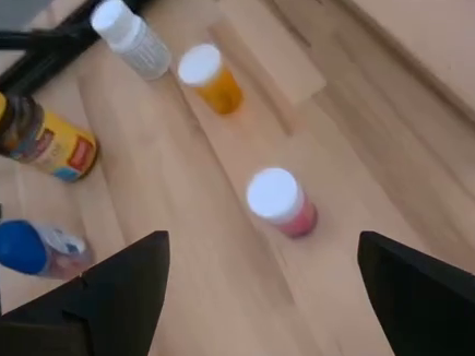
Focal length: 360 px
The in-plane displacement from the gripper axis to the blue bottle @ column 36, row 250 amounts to 20.0 cm to the left and 12.3 cm down.
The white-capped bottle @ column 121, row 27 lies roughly 36.1 cm from the fingertips.
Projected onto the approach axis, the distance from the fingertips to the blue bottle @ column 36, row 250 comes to 19.8 cm.
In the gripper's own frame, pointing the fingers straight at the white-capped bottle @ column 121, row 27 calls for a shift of 13.4 cm to the left and 7.9 cm up.
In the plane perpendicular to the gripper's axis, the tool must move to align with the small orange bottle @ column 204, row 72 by 3.8 cm to the left and 3.6 cm up.
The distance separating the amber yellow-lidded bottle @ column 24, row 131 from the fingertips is 35.6 cm.
